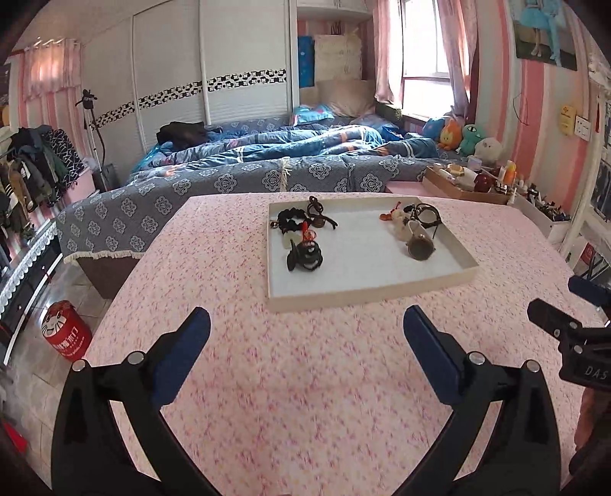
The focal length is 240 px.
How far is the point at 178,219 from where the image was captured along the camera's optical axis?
1.630 feet

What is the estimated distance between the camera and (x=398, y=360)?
0.773 ft

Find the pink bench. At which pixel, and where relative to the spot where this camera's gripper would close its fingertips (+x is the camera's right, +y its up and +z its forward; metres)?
(306, 382), offset (0.001, -0.113, 0.091)

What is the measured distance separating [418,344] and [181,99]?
3077 millimetres

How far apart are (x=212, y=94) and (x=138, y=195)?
6.859ft

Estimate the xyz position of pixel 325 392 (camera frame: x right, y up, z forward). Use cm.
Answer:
(2.1, -15.6, 21.1)

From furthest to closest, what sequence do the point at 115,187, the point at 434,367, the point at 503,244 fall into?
the point at 115,187 → the point at 503,244 → the point at 434,367

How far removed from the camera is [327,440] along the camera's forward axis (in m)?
0.17

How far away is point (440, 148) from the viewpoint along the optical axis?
1.25 meters

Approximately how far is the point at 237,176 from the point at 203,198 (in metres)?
0.26

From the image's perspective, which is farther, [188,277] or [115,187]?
[115,187]

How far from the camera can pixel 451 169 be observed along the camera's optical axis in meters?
0.73

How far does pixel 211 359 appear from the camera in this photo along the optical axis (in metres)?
0.24

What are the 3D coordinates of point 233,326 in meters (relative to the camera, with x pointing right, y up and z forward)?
(-0.091, -0.105, 0.278)

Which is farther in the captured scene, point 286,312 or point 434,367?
point 286,312

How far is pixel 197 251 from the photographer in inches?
15.73

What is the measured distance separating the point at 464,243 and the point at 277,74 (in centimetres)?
263.3

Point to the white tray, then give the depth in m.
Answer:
(367,294), 0.292 m

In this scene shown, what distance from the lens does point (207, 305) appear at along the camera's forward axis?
0.30 meters
